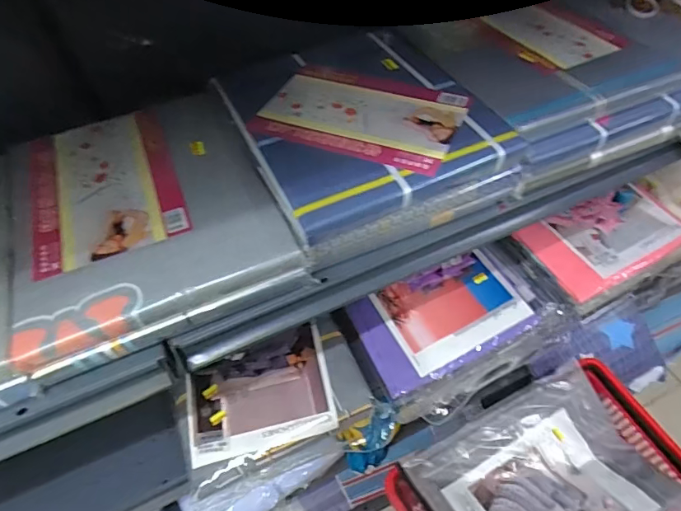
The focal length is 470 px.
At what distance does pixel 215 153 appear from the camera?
0.509 m

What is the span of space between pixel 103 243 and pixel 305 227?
188 millimetres

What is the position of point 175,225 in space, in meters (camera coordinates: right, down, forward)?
(-0.154, -0.028, 0.446)

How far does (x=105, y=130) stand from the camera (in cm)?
53.7

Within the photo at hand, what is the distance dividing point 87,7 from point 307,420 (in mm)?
575

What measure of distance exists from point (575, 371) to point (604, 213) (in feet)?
0.991

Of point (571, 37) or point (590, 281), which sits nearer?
point (571, 37)

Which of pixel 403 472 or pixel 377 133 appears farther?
pixel 403 472

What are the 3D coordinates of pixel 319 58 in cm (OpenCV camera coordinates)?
(-2.6, -24.1, 57.5)

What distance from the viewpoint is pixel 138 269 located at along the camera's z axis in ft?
1.360

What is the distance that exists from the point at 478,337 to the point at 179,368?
0.457 m

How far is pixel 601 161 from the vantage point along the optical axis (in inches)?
20.49

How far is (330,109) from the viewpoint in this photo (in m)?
0.508

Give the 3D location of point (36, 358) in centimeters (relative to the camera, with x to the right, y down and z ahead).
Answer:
(-23.8, 8.0, 37.7)

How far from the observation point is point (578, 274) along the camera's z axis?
77.0 centimetres

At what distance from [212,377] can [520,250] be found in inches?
22.83

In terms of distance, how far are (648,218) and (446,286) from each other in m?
0.408

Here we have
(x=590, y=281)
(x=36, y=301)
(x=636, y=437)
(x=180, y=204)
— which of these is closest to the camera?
(x=36, y=301)

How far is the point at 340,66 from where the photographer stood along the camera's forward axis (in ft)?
1.843

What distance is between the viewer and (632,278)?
784 millimetres

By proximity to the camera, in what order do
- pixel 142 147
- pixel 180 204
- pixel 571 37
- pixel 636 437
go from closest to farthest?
1. pixel 180 204
2. pixel 142 147
3. pixel 571 37
4. pixel 636 437

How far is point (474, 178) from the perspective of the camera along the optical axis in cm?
45.5

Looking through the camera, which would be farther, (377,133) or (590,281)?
(590,281)
